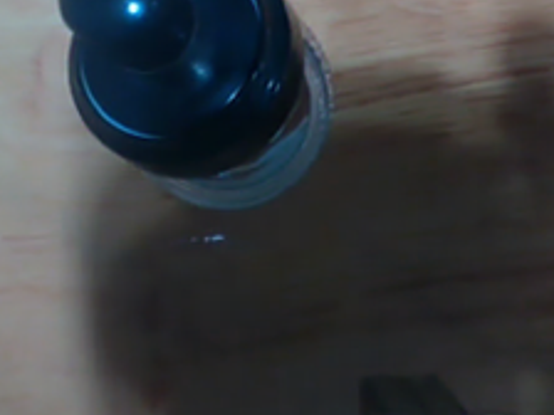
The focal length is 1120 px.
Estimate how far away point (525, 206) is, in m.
0.428
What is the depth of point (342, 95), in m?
0.417
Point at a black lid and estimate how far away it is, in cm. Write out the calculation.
Position in the image: (186, 58)
Edges: (70, 56), (300, 56)
Span in the image = 300 − 70 = 230 px
Real span ≈ 6.2 cm
Distance from the camera = focal length × real span ÷ span in the image = 1120 × 6.2 ÷ 230 = 30.2 cm
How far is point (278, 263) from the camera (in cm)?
43.0
